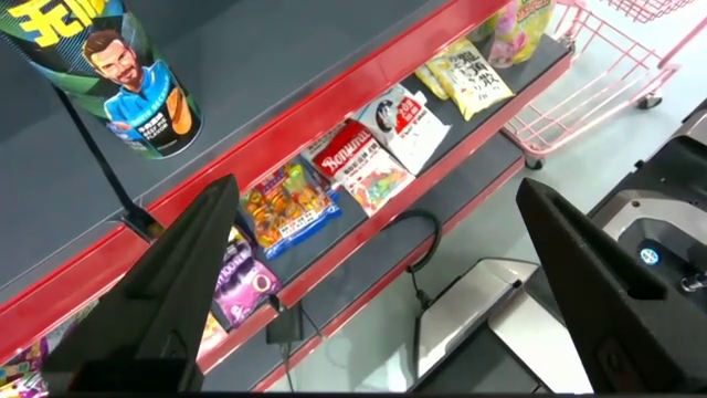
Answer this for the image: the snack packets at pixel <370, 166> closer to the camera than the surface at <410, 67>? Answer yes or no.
no

